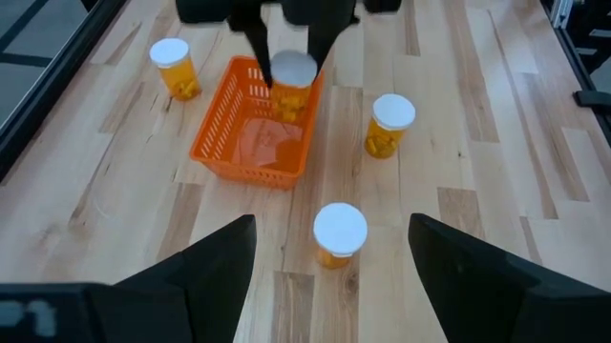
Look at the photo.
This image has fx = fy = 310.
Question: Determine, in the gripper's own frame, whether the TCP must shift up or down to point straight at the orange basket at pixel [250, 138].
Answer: down

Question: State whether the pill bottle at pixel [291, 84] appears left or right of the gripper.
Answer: left

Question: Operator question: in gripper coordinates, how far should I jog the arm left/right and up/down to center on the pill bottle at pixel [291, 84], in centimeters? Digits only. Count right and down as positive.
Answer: -2.6, -3.6

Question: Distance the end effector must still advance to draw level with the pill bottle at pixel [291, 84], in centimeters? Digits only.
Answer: 20.9

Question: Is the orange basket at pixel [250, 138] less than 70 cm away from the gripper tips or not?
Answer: yes

